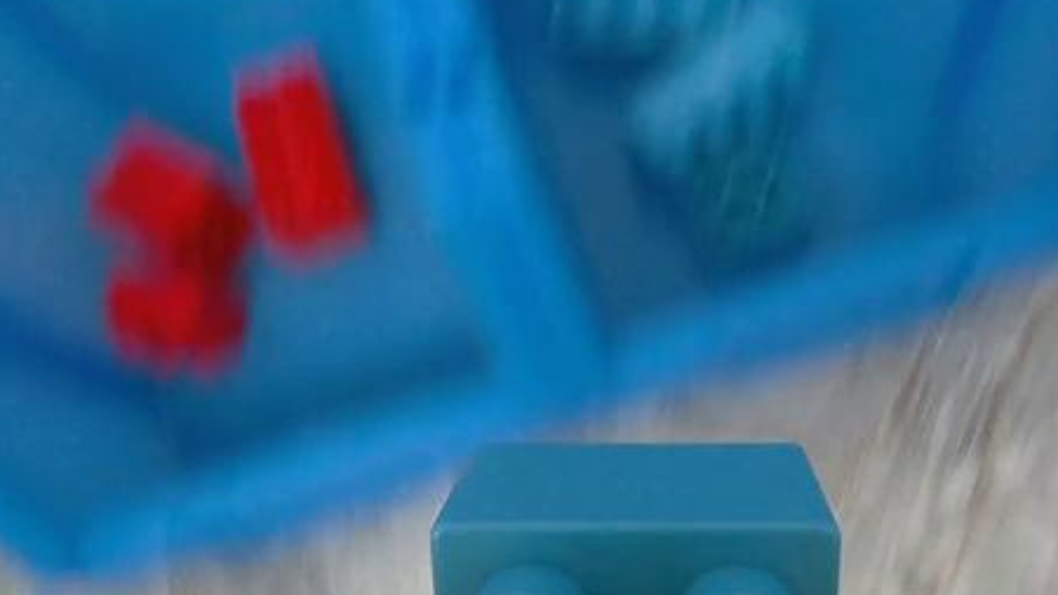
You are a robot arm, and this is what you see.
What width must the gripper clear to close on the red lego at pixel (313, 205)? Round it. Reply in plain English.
The width of the red lego at pixel (313, 205) is 3 cm.
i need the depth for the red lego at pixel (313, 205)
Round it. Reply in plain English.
From where the picture was taken, the red lego at pixel (313, 205) is about 31 cm away.
